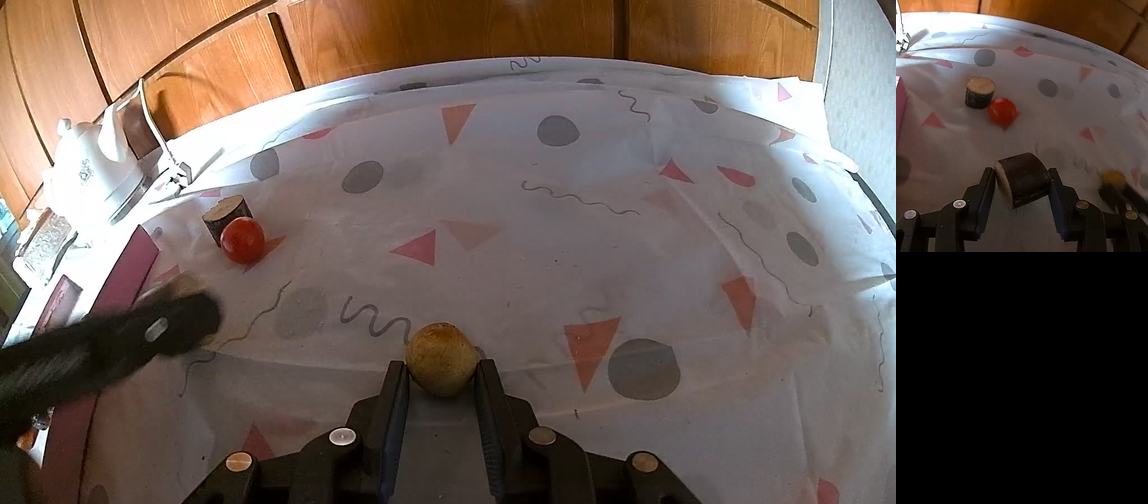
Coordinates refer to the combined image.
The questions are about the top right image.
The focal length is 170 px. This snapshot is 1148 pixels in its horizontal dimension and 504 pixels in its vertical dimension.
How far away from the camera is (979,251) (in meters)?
0.10

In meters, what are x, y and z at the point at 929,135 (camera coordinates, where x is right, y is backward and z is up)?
(-0.090, -0.146, -0.009)

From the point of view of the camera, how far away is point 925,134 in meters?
0.14

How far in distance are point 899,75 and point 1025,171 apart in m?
0.20

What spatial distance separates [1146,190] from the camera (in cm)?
17.5

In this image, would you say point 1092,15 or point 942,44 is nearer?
point 942,44

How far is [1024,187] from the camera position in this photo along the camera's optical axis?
0.10 metres

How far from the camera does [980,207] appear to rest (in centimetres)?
7.4

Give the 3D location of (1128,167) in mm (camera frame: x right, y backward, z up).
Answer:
(147, -192, -57)

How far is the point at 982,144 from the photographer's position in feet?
0.52

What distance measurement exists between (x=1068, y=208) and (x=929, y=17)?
0.39m

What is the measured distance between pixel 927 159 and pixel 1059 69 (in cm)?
21.9

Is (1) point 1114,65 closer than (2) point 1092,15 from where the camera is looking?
No

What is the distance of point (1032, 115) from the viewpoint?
20.1cm

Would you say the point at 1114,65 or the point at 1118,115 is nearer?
the point at 1118,115

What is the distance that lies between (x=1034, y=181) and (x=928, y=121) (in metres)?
0.12

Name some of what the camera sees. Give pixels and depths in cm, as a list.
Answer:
- dark bark-skinned log slice (1024, 183): 9.9 cm

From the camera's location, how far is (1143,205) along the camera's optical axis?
0.13 m
